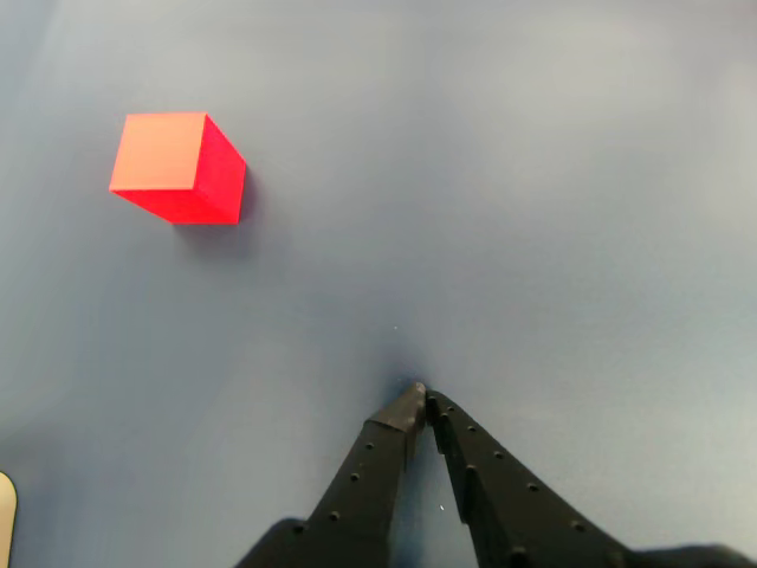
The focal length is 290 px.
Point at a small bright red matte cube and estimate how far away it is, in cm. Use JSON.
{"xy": [180, 170], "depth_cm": 13.1}
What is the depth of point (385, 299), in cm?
15.4
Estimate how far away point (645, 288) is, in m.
0.145
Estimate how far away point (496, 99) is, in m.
0.171
